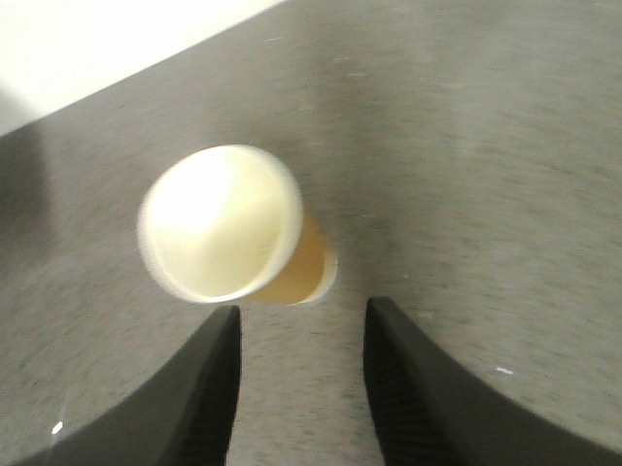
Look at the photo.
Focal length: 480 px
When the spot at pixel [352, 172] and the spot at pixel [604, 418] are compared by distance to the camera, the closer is the spot at pixel [604, 418].
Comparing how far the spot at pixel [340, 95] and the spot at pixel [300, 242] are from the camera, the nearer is the spot at pixel [300, 242].
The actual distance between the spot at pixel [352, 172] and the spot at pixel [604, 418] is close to 9.1 inches.
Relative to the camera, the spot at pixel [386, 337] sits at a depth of 3.8 inches.
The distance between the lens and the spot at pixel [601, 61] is 13.7 inches.
